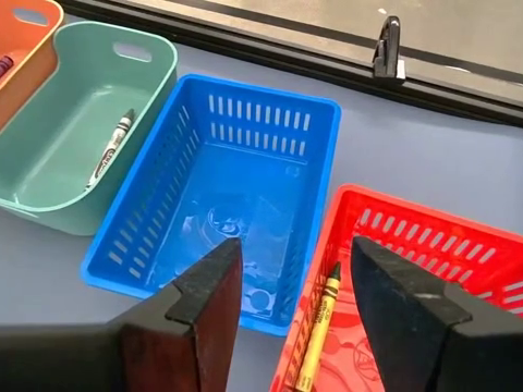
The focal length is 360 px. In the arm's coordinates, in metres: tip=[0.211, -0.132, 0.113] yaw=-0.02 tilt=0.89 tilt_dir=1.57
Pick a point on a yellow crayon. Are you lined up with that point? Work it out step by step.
Yellow crayon: at (317, 326)
Where the gripper would land if lowered straight down: (293, 306)
Error right in the picture ≈ 0.015 m
Error up in the picture ≈ -0.002 m
Picture right, in the arm's axes = (cos(yaw), sin(yaw)) = (cos(-0.02), sin(-0.02)) = (1.000, -0.020)
Picture up, in the arm's axes = (-sin(yaw), cos(yaw)) = (0.020, 1.000)
Move = error right × picture right + error up × picture up = 0.015 × (1.000, -0.020) + (-0.002) × (0.020, 1.000) = (0.015, -0.002) m
New position = tip + move = (0.211, -0.132) + (0.015, -0.002) = (0.226, -0.134) m
Length of the move = √(0.015² + (-0.002)²) = 0.015 m
Lined up (within 0.02 m)? 0.015 < 0.02, so yes
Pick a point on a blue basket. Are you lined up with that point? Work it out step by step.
Blue basket: at (235, 186)
Where the gripper would land if lowered straight down: (293, 306)
Error right in the picture ≈ -0.038 m
Error up in the picture ≈ 0.099 m
Picture right, in the arm's axes = (cos(yaw), sin(yaw)) = (cos(-0.02), sin(-0.02)) = (1.000, -0.020)
Picture up, in the arm's axes = (-sin(yaw), cos(yaw)) = (0.020, 1.000)
Move = error right × picture right + error up × picture up = -0.038 × (1.000, -0.020) + 0.099 × (0.020, 1.000) = (-0.036, 0.100) m
New position = tip + move = (0.211, -0.132) + (-0.036, 0.100) = (0.175, -0.032) m
Length of the move = √((-0.036)² + 0.100²) = 0.106 m
Lined up (within 0.02 m)? 0.106 ≥ 0.02, so no
